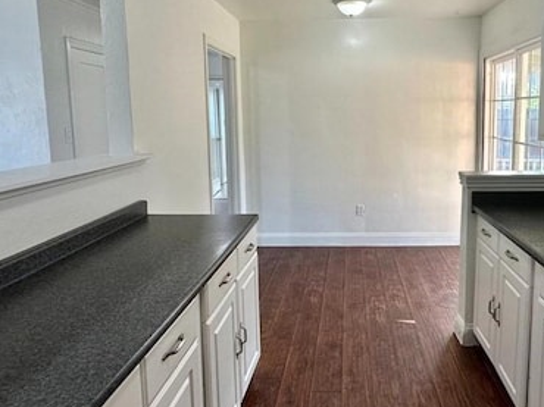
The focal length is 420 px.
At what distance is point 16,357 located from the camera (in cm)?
115

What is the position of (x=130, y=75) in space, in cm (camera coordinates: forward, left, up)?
(223, 71, 67)

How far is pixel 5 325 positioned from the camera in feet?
4.32

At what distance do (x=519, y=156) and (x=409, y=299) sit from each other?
1522mm

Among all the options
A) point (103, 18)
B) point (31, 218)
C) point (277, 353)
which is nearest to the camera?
point (31, 218)

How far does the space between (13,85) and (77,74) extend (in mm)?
421

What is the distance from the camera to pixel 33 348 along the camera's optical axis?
46.4 inches

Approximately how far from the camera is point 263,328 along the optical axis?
10.0ft

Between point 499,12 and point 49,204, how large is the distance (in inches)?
145

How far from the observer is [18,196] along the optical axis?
5.33 feet

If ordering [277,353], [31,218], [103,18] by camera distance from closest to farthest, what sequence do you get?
1. [31,218]
2. [103,18]
3. [277,353]

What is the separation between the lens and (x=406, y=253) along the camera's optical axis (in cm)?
428

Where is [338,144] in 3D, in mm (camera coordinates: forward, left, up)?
(4420, -746, 647)

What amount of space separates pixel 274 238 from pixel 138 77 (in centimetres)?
275

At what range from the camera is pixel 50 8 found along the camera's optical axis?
3118mm

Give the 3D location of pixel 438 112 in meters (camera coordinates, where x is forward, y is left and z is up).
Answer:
(4.14, -1.79, 0.97)

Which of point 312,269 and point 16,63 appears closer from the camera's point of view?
point 16,63

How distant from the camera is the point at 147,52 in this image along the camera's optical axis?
241cm

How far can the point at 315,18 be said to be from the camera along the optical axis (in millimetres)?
4103

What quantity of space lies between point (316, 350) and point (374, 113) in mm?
2566

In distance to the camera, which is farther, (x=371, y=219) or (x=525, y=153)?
(x=371, y=219)

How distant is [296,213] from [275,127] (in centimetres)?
98
